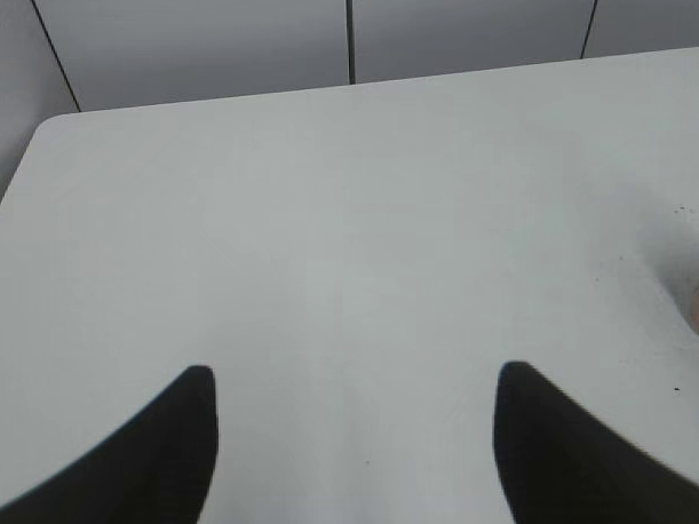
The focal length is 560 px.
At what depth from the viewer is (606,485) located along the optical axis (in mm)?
77

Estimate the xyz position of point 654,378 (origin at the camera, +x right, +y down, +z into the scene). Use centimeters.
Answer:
(17.6, 6.7, 33.2)

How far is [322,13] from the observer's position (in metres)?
0.61

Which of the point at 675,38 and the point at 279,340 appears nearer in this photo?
the point at 279,340

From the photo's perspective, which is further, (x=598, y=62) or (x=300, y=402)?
(x=598, y=62)

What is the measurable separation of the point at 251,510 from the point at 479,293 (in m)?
0.20

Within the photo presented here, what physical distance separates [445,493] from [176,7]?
536mm

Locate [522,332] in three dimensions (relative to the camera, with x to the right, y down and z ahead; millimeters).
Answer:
(109, 44, 361)

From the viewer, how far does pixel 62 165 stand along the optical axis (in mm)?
530

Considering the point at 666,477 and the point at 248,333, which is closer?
the point at 666,477

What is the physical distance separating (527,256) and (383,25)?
357 mm

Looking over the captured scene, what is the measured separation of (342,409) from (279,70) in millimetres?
448

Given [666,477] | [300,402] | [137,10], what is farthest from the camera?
[137,10]

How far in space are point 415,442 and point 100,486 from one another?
0.26 metres

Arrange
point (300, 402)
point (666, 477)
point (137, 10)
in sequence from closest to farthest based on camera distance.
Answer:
point (666, 477)
point (300, 402)
point (137, 10)

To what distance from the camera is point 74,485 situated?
78 millimetres

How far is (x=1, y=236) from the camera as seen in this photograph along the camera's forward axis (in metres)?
0.46

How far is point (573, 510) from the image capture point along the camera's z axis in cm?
8.5

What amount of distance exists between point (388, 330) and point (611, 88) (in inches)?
14.13

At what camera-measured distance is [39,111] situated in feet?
1.93

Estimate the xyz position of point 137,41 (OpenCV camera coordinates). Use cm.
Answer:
(-23.0, -24.0, 60.6)

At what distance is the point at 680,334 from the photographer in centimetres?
35.1

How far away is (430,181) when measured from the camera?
47.3cm
